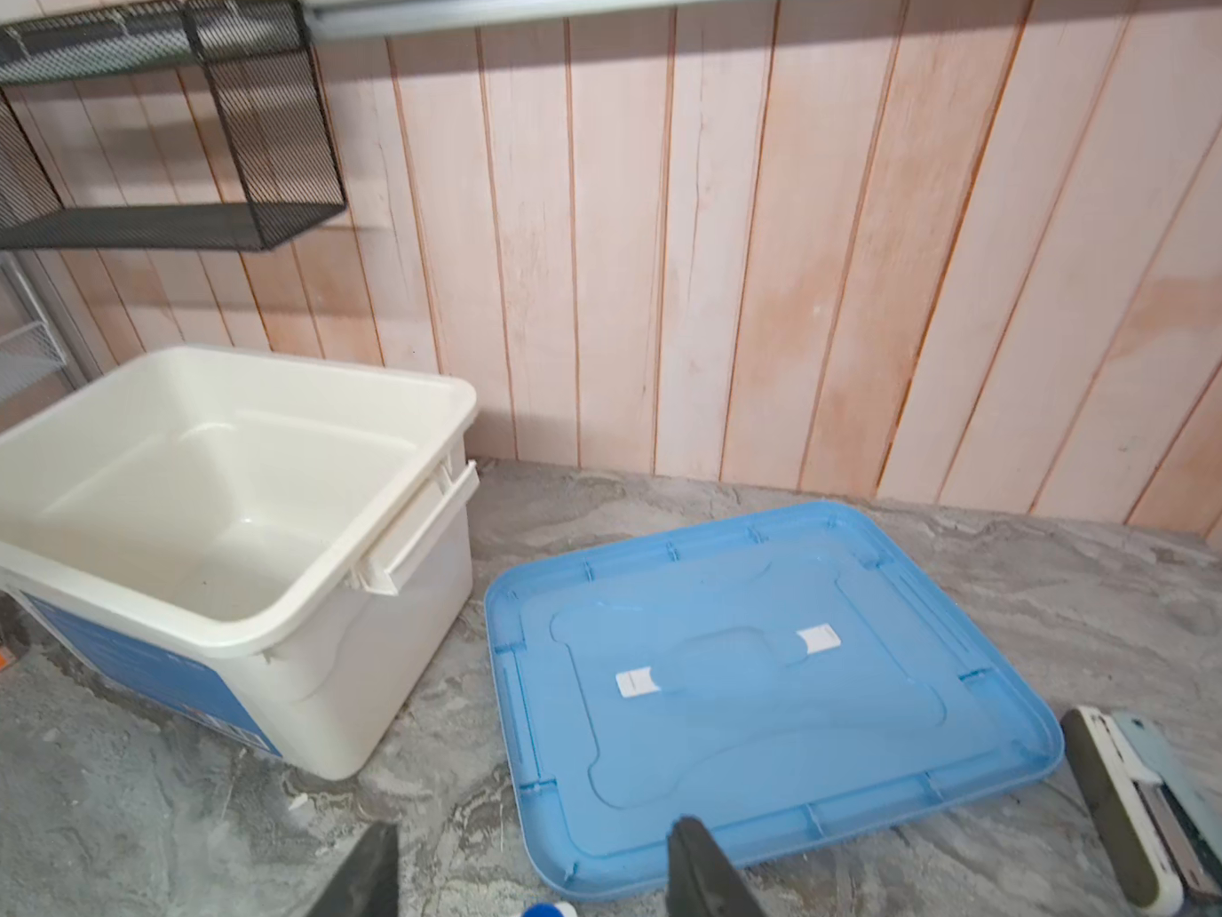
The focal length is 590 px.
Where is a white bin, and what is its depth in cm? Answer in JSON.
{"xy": [220, 515], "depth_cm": 58.7}
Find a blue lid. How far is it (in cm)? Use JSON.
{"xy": [741, 671], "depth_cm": 42.2}
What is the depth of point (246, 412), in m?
0.527
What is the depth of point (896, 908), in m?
0.315
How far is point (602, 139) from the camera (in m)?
0.456
